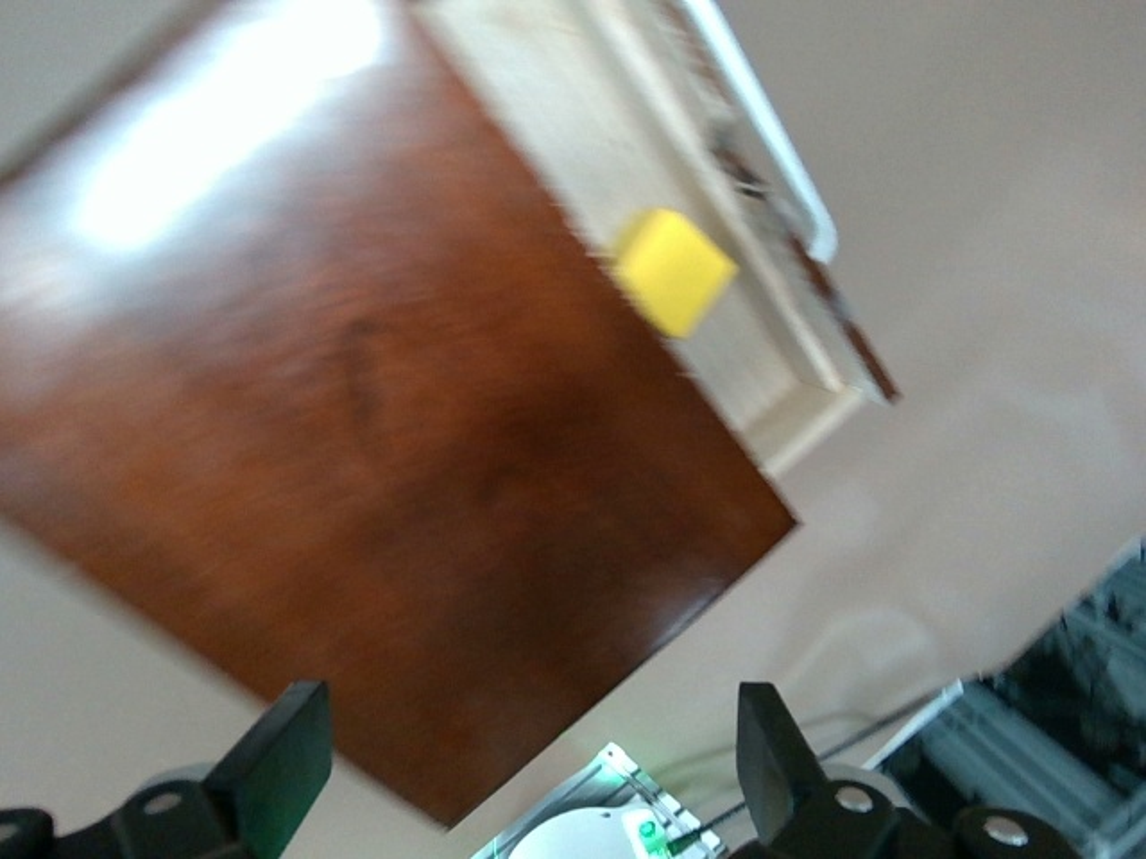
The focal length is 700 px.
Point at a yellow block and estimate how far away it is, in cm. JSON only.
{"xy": [675, 269], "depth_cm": 36.1}
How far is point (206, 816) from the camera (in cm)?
10.2
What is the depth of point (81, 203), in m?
0.249
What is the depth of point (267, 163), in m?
0.260
